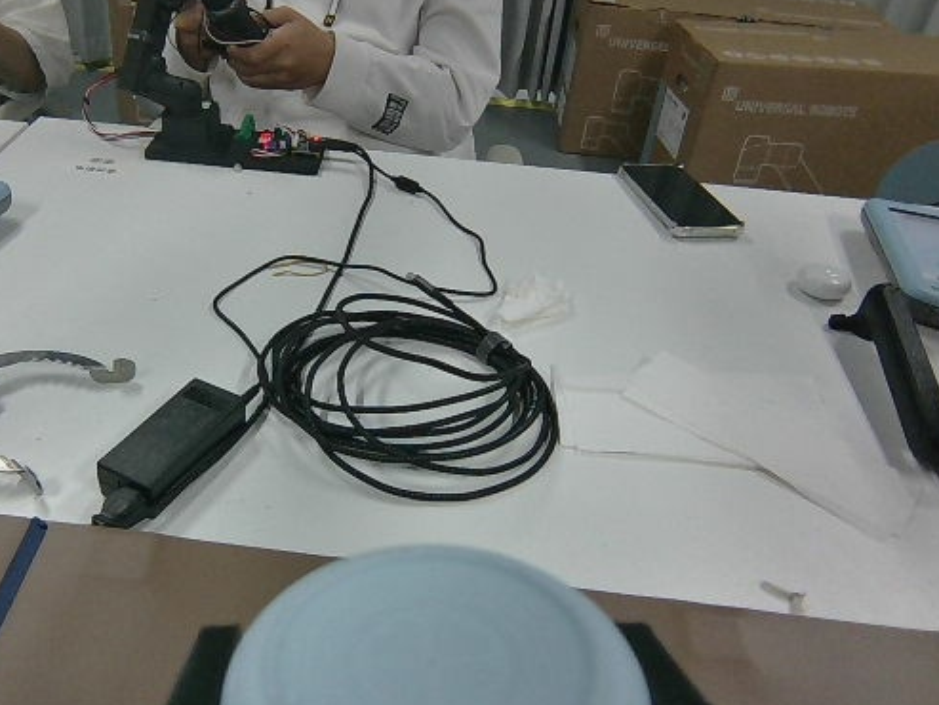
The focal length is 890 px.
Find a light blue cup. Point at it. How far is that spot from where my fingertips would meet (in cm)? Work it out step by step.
Where the fingertips would meet: at (421, 667), depth ≈ 16.0 cm
Light blue cup: at (421, 673), depth ≈ 12.2 cm
Forward = object depth − fingertip depth = 12.2 − 16.0 = -3.8 cm
Right of the fingertips ≈ -0.3 cm
Down from the fingertips ≈ -1.3 cm
Straight-line distance = √(forward² + right² + down²) = √((-3.8)² + (-0.3)² + (-1.3)²) = 4.0 cm
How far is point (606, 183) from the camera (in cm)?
102.8
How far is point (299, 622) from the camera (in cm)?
13.1
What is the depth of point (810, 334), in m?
0.791
